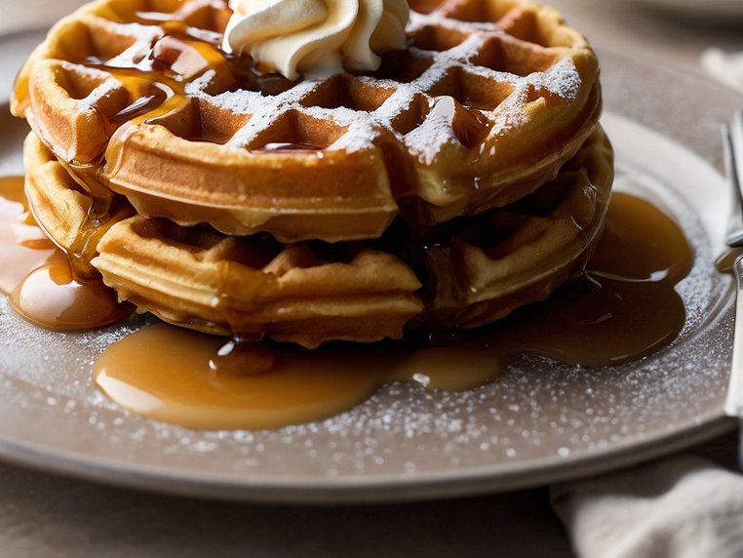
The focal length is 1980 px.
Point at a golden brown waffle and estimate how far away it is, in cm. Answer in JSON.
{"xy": [332, 273], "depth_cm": 47.5}
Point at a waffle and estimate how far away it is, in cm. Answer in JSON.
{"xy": [311, 135], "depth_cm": 50.2}
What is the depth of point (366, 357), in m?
0.483
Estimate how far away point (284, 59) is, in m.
0.517
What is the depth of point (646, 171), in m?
0.577
